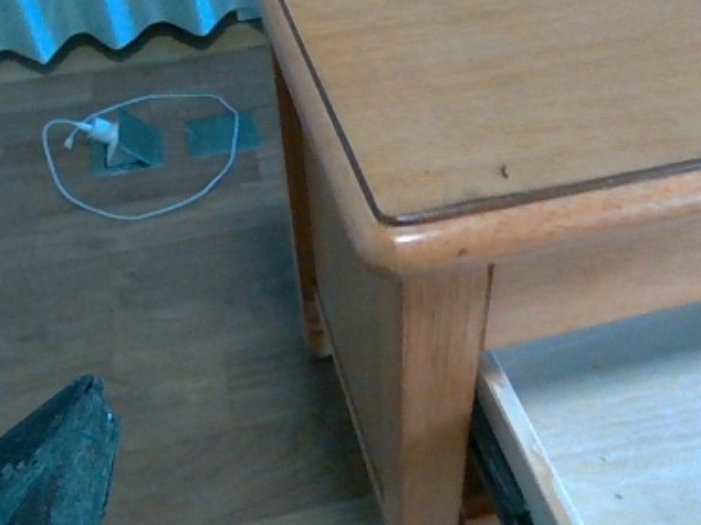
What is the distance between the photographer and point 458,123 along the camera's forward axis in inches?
12.61

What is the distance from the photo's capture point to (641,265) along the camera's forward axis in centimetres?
33.3

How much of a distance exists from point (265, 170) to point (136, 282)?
29.4cm

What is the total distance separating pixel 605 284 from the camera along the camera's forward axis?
336 millimetres

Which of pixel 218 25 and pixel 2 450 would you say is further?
pixel 218 25

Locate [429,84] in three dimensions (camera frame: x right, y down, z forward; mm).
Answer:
(36, -82, 347)

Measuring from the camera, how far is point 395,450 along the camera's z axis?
40.3 centimetres

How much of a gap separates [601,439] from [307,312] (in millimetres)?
461

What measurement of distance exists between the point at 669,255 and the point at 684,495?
0.157m

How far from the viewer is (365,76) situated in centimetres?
35.6

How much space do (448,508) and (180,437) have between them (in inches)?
18.23

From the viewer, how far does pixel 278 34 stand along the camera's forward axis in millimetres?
406

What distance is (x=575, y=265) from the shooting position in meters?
0.321

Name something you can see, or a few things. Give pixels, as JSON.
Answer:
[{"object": "white cable", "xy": [135, 148]}]

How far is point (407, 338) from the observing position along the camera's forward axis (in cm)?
32.4

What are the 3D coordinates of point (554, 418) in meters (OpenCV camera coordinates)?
(0.120, 0.092, 0.446)

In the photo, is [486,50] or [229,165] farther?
[229,165]

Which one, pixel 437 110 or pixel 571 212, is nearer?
pixel 571 212
